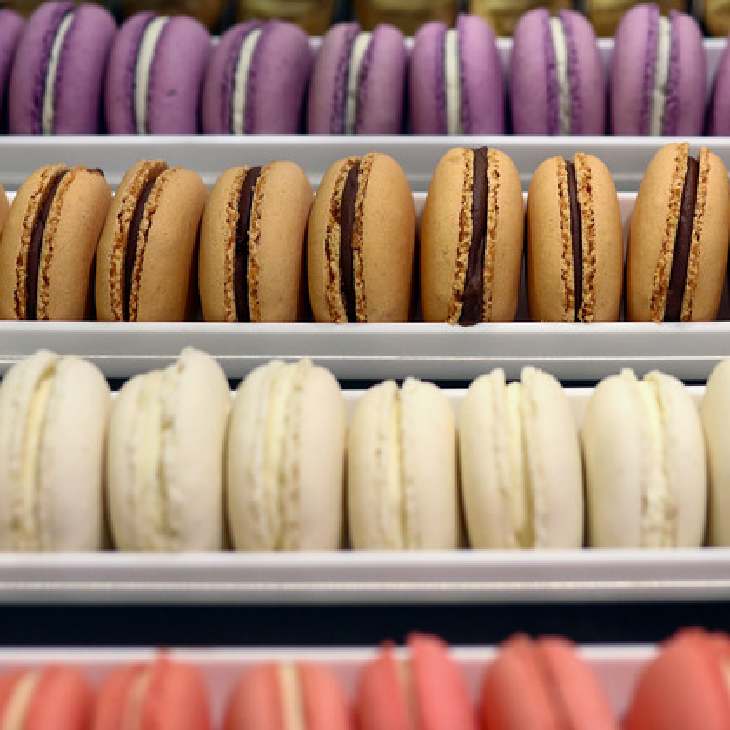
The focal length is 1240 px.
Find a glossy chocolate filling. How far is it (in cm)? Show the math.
Position in the image: (477, 242)
Edges: (471, 324), (484, 148)
Apparent size = √((484 - 471)² + (324 - 148)²) = 176 px
Physical size ≈ 4.4 cm
Depth = focal length · physical size / apparent size = 1240 · 4.4 / 176 = 31.0 cm
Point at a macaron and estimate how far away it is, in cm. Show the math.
Position in the image: (46, 456)
Edges: (35, 550), (56, 355)
Apparent size = √((56 - 35)² + (550 - 355)²) = 196 px
Physical size ≈ 4.0 cm
Depth = focal length · physical size / apparent size = 1240 · 4.0 / 196 = 25.3 cm
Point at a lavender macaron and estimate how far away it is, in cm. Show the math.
Position in the image: (557, 75)
Edges: (546, 9), (564, 134)
Apparent size = √((564 - 546)² + (134 - 9)²) = 126 px
Physical size ≈ 3.9 cm
Depth = focal length · physical size / apparent size = 1240 · 3.9 / 126 = 38.4 cm
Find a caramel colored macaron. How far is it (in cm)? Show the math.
Position in the image: (678, 237)
Edges: (668, 320), (689, 145)
Apparent size = √((689 - 668)² + (320 - 145)²) = 176 px
Physical size ≈ 4.4 cm
Depth = focal length · physical size / apparent size = 1240 · 4.4 / 176 = 31.0 cm
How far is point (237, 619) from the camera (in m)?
0.284
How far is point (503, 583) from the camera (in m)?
0.248
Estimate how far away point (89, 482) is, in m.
0.255
